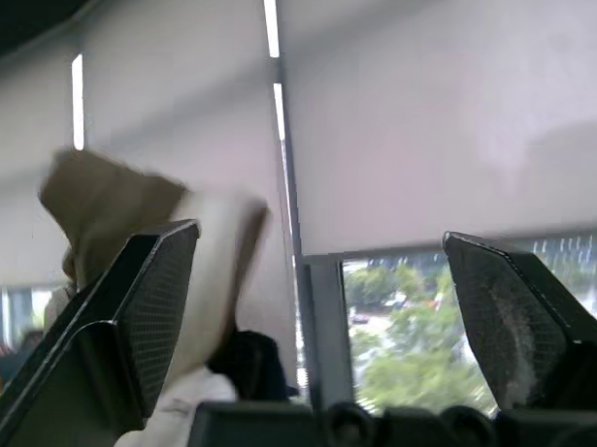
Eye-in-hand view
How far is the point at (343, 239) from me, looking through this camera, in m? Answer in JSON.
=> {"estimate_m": 1.049}
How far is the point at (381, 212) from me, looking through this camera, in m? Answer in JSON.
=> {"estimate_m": 0.995}
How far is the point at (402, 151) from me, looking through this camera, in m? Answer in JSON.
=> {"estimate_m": 0.957}
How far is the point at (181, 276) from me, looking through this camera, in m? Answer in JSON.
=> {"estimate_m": 0.094}
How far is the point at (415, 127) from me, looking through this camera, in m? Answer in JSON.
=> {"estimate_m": 0.932}
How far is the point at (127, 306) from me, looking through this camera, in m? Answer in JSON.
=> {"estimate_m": 0.066}
